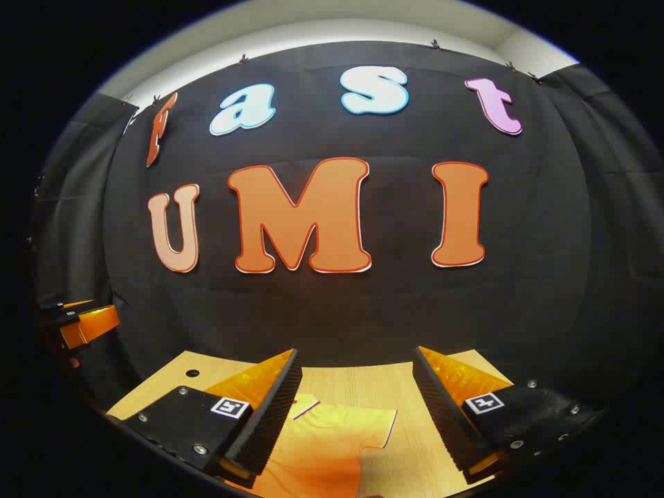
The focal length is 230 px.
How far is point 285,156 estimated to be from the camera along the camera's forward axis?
1.704 feet

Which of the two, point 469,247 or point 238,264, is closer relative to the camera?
point 469,247

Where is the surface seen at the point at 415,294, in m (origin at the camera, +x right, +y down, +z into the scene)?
(0.218, 0.137, 0.543)

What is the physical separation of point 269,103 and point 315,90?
13.9 centimetres

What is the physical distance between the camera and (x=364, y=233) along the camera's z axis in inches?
20.62

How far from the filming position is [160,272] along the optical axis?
0.60m

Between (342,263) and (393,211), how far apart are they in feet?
0.63

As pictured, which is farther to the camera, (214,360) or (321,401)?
(214,360)

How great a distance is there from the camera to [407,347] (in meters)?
0.59

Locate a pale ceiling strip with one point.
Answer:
(321,30)

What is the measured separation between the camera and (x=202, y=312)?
62.3cm

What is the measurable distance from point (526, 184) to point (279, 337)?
933 mm

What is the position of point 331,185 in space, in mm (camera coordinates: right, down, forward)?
(-3, -174, 513)

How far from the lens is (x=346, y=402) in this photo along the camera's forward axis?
0.45 metres

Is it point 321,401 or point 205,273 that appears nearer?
point 321,401

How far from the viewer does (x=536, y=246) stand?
47.9cm

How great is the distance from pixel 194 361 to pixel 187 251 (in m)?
0.47

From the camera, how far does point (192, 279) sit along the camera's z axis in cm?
60.7
